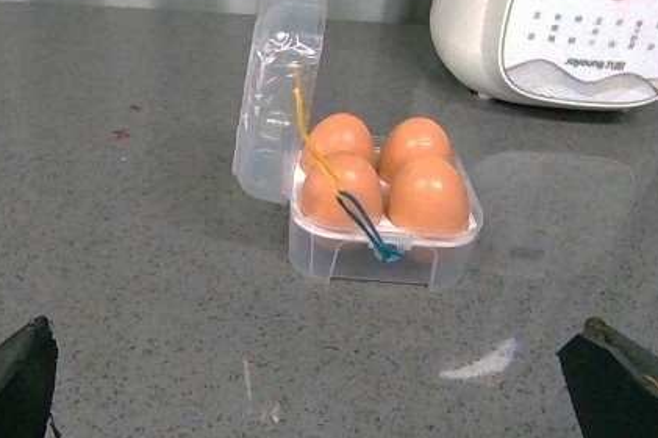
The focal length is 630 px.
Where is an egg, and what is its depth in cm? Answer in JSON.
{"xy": [419, 136], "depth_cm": 34.7}
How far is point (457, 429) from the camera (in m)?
0.253
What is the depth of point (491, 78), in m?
0.519
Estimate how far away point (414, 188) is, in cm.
31.4
